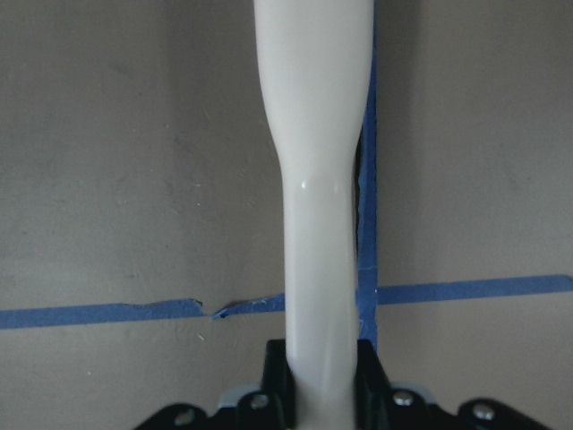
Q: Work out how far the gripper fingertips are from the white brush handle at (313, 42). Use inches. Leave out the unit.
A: 4.7
